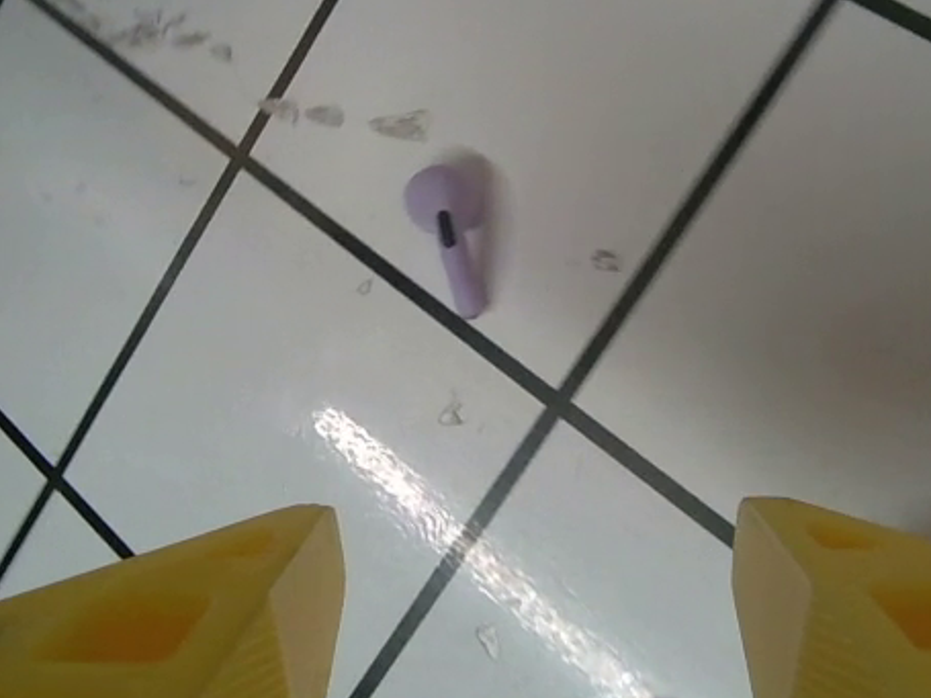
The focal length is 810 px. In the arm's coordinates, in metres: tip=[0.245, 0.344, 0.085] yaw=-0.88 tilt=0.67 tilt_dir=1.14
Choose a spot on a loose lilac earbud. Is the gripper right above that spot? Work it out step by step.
Loose lilac earbud: pixel (453, 228)
Spot straight below the gripper: (654, 462)
Offset right in the picture ≈ -0.038 m
Offset up in the picture ≈ 0.048 m
Picture right, in the arm's axes = (cos(yaw), sin(yaw)) = (cos(-0.88), sin(-0.88)) = (0.637, -0.771)
Picture up, in the arm's axes = (-sin(yaw), cos(yaw)) = (0.771, 0.637)
Move = offset right × picture right + offset up × picture up = -0.038 × (0.637, -0.771) + 0.048 × (0.771, 0.637) = (0.013, 0.060) m
Goal = tip + move = (0.245, 0.344) + (0.013, 0.060) = (0.258, 0.404) m
Distance to move = √(0.013² + 0.060²) = 0.061 m
Lined up (within 0.02 m)? 0.061 ≥ 0.02, so no
